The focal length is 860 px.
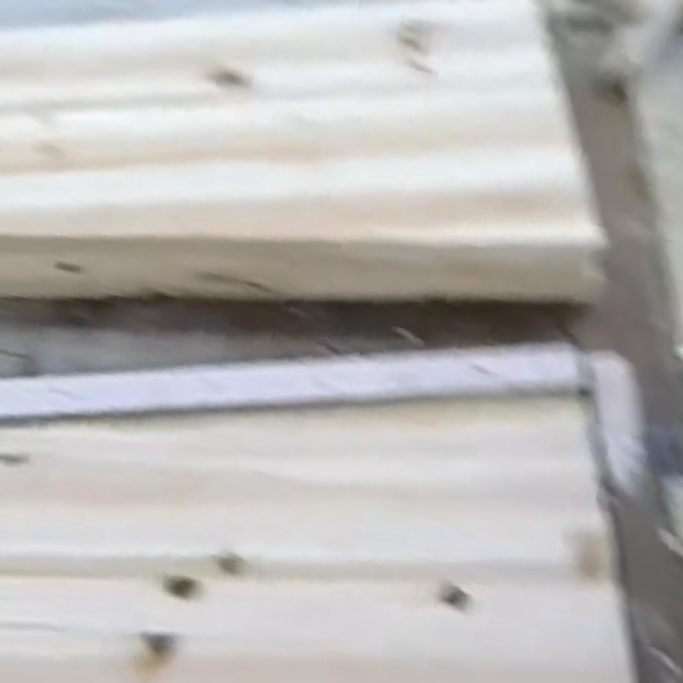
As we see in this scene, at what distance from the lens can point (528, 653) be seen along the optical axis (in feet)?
1.597

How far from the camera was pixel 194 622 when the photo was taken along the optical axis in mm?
484

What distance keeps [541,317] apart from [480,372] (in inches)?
2.18

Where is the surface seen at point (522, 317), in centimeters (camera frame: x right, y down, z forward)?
(11.5, -1.5, 57.6)

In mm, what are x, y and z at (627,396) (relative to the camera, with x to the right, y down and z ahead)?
(174, 35, 552)

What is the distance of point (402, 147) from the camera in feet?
1.889

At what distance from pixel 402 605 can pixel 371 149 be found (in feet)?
0.951

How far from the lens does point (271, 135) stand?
22.96 inches

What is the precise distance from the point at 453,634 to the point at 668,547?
13.5 cm

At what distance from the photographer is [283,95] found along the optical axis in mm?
594

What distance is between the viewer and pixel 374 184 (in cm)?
57.3

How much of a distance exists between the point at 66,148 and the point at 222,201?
0.364 ft

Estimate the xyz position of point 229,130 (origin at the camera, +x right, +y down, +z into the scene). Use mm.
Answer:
(-78, -143, 584)

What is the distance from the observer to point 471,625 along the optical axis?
0.493m

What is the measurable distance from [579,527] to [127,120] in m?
0.389

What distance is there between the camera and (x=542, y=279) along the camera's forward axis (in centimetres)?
56.8

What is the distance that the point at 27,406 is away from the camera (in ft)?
1.676
